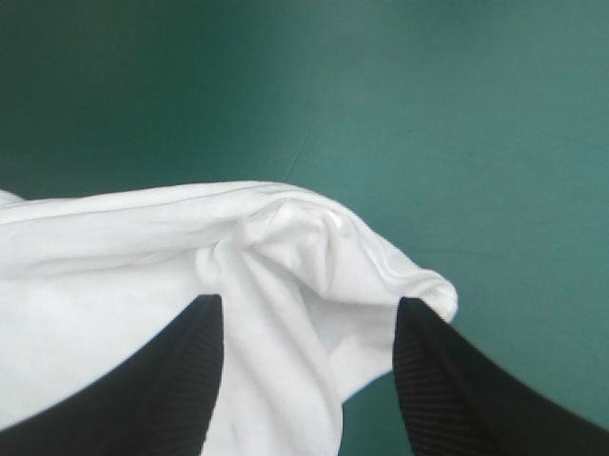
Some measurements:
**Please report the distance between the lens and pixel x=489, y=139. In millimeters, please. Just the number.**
231

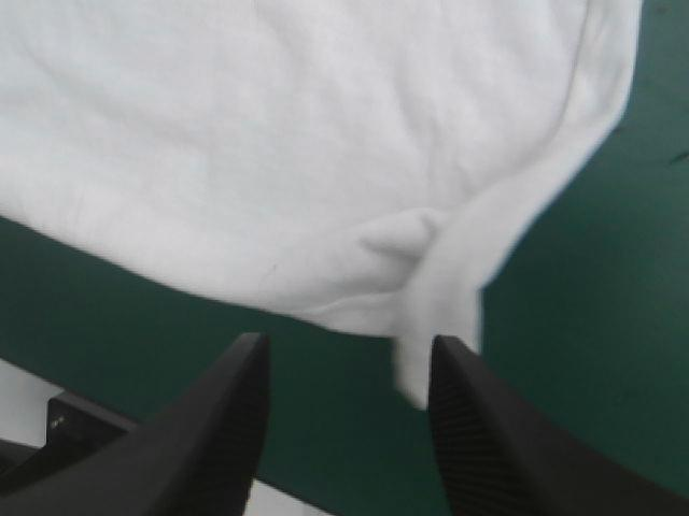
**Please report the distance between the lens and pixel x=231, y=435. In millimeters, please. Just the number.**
84

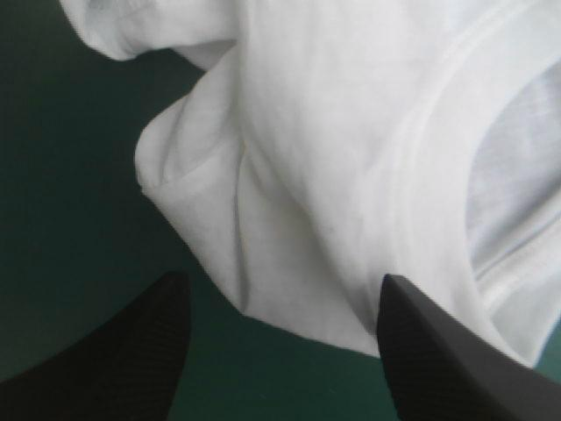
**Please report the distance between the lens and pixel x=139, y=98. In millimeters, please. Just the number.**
142

